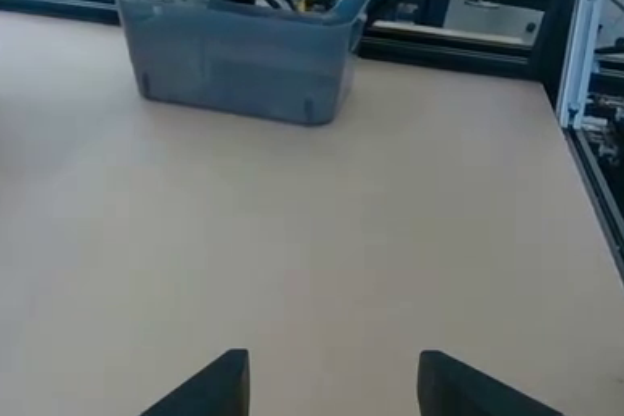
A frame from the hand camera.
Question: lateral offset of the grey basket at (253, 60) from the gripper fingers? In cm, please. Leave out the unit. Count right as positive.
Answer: -4.2

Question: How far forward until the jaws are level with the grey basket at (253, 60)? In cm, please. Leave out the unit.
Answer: 40.2

